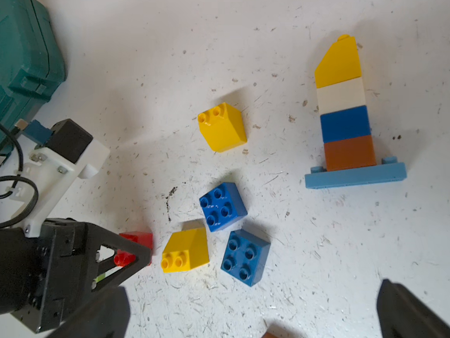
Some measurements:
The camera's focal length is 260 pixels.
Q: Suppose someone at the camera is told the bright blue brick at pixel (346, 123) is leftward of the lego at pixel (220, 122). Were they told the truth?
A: no
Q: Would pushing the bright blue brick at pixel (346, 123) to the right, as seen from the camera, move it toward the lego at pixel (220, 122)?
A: no
